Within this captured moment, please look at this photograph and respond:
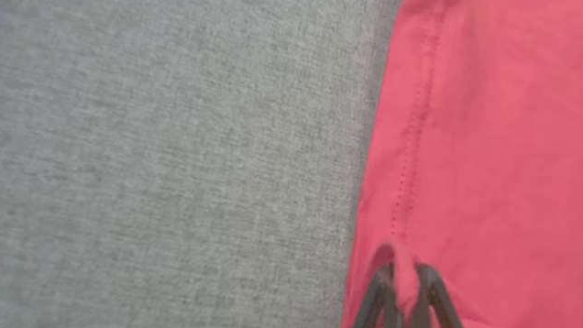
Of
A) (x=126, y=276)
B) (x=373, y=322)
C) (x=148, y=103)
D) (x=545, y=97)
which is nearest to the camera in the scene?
(x=373, y=322)

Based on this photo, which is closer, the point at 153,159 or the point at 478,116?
the point at 153,159

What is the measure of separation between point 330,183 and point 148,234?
0.164ft

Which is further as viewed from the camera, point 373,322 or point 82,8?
point 82,8

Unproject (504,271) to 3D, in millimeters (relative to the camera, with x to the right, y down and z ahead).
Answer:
(67, 33, 129)

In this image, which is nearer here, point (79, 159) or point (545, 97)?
point (79, 159)

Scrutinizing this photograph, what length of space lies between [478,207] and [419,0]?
0.238 feet

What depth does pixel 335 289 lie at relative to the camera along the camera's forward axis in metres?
0.122

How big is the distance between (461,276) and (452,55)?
75 mm

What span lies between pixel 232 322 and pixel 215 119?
2.25 inches

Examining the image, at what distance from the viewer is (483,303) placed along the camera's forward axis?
122 millimetres

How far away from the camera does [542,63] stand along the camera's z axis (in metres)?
0.176

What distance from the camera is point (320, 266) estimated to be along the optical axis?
12.4cm

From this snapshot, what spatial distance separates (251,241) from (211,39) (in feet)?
0.209

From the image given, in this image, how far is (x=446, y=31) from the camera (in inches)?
6.00

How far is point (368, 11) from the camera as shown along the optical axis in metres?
0.170

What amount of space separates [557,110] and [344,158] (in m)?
0.096

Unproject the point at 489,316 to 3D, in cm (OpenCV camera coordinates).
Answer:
(5.8, 4.5, 12.0)

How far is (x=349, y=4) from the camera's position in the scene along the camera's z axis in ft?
0.557

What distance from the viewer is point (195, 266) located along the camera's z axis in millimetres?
119

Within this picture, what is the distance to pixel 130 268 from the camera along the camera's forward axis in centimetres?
11.7

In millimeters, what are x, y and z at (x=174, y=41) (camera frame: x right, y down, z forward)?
(-32, -34, 148)

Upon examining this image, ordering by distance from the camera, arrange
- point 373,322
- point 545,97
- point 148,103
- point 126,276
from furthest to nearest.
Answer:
point 545,97
point 148,103
point 126,276
point 373,322
